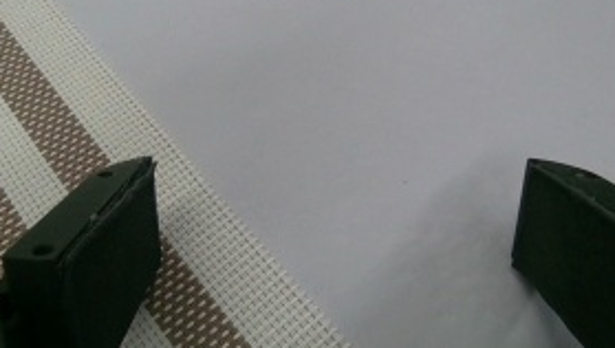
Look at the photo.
sensor-to-point (294, 274) distance:
10.1cm
point (448, 104) depth from viewpoint:
12.0cm
depth diff point (342, 192) - point (54, 320):
4.8cm
point (530, 340) depth estimate:
9.5cm
estimated depth of point (278, 249):
10.3cm
true distance point (448, 104) to point (54, 320):
9.7cm
point (56, 166) depth value:
11.1cm
range point (530, 340) to point (294, 274):
4.8cm
